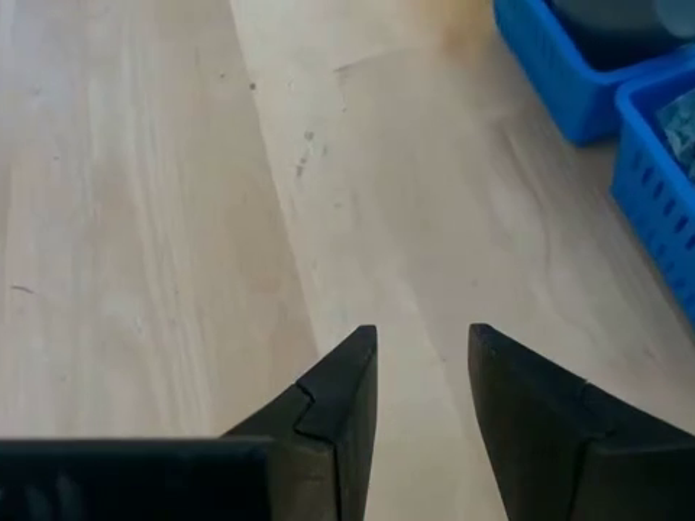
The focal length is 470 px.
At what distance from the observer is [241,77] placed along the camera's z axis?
0.876 feet

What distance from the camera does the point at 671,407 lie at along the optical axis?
0.542 feet

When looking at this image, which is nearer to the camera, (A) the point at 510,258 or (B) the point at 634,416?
(B) the point at 634,416

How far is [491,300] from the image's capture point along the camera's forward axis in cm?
19.3

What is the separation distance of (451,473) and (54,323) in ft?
0.623

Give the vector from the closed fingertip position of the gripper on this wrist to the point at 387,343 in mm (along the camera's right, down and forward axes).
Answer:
(0, 15, 85)

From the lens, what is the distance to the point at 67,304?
0.228 m

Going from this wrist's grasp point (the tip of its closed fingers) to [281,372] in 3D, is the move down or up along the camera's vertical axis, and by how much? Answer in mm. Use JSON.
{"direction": "down", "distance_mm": 28}

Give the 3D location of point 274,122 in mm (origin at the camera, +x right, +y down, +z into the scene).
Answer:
(-38, -73, 250)

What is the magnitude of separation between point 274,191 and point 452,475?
0.150 m

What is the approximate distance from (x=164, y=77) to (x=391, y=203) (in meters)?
0.160

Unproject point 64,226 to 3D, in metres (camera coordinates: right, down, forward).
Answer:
(-0.144, -0.017, 0.246)

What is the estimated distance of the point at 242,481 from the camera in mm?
35

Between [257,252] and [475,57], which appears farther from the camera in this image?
[475,57]

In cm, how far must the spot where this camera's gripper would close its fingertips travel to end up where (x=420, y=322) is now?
8.8

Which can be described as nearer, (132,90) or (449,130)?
(449,130)

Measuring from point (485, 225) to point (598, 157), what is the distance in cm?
6.4

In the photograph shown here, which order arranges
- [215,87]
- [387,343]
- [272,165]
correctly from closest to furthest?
[387,343] < [272,165] < [215,87]

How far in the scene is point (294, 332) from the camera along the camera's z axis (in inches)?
7.98

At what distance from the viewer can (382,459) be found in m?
0.176

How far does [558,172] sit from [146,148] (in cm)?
21.1

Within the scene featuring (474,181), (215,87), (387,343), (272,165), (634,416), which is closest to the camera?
(634,416)

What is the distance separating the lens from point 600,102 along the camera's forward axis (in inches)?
6.68

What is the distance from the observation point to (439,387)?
7.21 inches

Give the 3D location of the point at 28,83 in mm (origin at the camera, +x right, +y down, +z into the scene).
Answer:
(-193, -108, 294)

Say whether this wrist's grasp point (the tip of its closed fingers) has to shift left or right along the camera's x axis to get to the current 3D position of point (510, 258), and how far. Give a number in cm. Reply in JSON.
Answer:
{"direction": "right", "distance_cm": 5.4}

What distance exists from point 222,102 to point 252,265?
103 millimetres
